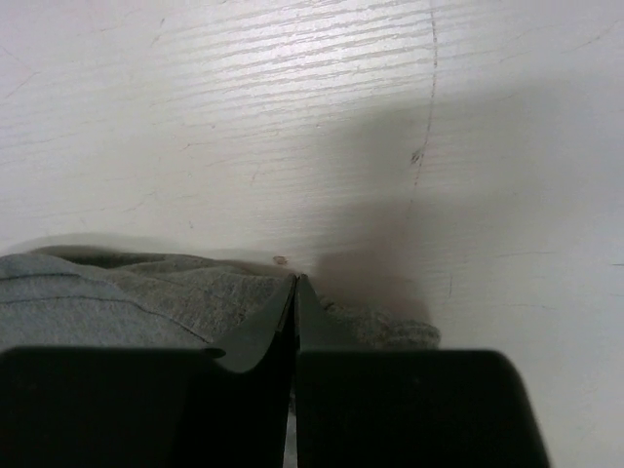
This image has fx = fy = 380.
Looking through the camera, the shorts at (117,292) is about 17 centimetres away.
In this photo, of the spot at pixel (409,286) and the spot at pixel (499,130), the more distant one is the spot at pixel (409,286).
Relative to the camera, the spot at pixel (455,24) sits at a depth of 13 centimetres.
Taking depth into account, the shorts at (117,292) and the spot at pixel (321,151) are 11 centimetres apart.
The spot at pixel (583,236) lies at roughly 15 centimetres from the camera.
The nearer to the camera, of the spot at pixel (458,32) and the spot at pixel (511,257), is the spot at pixel (458,32).
